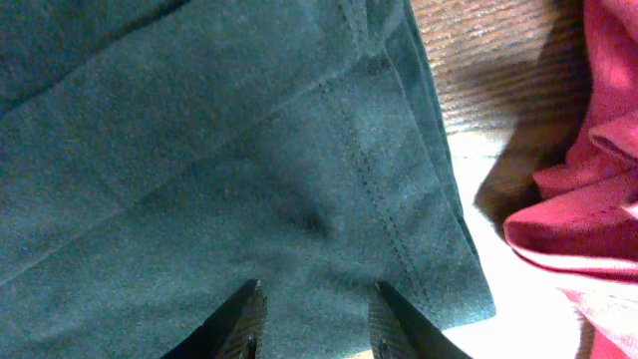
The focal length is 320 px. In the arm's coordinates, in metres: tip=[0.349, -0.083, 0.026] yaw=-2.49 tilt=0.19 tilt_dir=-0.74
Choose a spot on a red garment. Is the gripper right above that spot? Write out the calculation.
Red garment: at (572, 234)
Going straight down, the gripper lands at: (319, 247)
Gap right in the picture ≈ 0.080 m
Gap up in the picture ≈ 0.016 m
Picture right, in the arm's axes = (cos(yaw), sin(yaw)) = (cos(-2.49), sin(-2.49)) = (-0.795, -0.606)
Picture up, in the arm's axes = (-sin(yaw), cos(yaw)) = (0.606, -0.795)
Move = gap right * picture right + gap up * picture up = 0.080 * (-0.795, -0.606) + 0.016 * (0.606, -0.795) = (-0.054, -0.061) m
Target = tip + move = (0.349, -0.083) + (-0.054, -0.061) = (0.295, -0.144) m
Distance to move = sqrt((-0.054)^2 + (-0.061)^2) = 0.081 m
Lined up (within 0.02 m)? 0.081 >= 0.02, so no
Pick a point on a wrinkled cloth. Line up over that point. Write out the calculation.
Wrinkled cloth: at (224, 158)
Going straight down, the gripper lands at: (319, 247)
Gap right in the picture ≈ -0.036 m
Gap up in the picture ≈ 0.035 m
Picture right, in the arm's axes = (cos(yaw), sin(yaw)) = (cos(-2.49), sin(-2.49)) = (-0.795, -0.606)
Picture up, in the arm's axes = (-sin(yaw), cos(yaw)) = (0.606, -0.795)
Move = gap right * picture right + gap up * picture up = -0.036 * (-0.795, -0.606) + 0.035 * (0.606, -0.795) = (0.050, -0.006) m
Target = tip + move = (0.349, -0.083) + (0.050, -0.006) = (0.399, -0.089) m
Distance to move = sqrt(0.050^2 + (-0.006)^2) = 0.050 m
Already lined up (within 0.02 m)? 0.050 >= 0.02, so no
